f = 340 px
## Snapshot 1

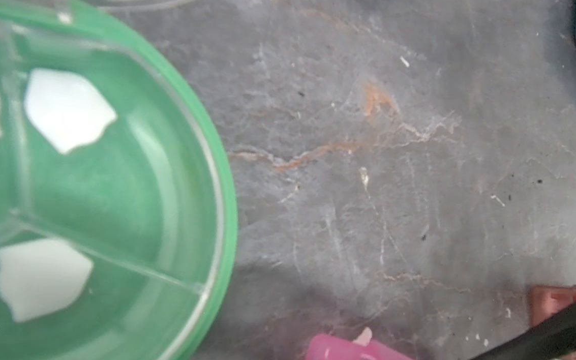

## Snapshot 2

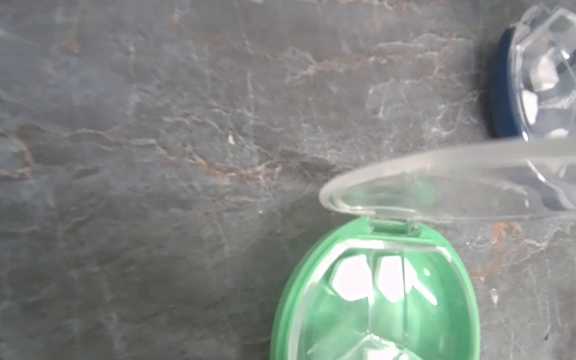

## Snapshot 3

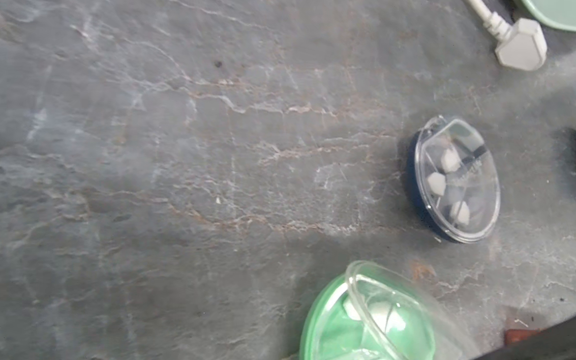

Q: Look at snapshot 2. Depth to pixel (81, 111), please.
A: 3.6 inches
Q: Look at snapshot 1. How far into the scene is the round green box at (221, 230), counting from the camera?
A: 2.9 inches
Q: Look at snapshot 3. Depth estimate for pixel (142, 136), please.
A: 5.8 inches
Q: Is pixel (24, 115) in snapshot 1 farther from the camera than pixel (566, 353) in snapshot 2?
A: Nope
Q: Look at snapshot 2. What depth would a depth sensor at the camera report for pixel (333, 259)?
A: 3.9 inches
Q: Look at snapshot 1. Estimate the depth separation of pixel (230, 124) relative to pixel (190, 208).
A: 0.9 inches
